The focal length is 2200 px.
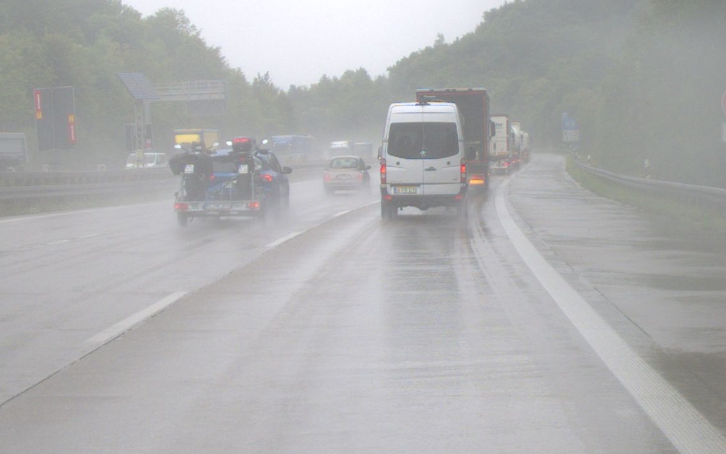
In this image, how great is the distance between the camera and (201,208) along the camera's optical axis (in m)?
43.4

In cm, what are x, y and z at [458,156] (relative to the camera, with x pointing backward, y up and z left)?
(-4843, 154, -211)

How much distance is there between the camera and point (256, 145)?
43407 millimetres

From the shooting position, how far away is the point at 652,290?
44.4 m

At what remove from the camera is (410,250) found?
48585mm

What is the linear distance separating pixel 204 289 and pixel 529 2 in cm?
2251

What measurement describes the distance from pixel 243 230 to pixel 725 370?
10043 millimetres

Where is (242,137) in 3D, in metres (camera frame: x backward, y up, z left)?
(-44.79, 1.79, 2.44)

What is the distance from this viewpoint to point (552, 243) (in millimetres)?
44540

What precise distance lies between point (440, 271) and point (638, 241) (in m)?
5.66

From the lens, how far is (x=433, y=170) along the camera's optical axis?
48.5 meters

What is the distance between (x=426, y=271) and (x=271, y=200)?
6.44 meters

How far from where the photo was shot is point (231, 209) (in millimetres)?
44329

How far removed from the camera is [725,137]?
44.2m

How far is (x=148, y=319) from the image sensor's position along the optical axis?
63.5 feet

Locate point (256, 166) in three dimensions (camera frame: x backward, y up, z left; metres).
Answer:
(-43.43, 1.19, 2.09)
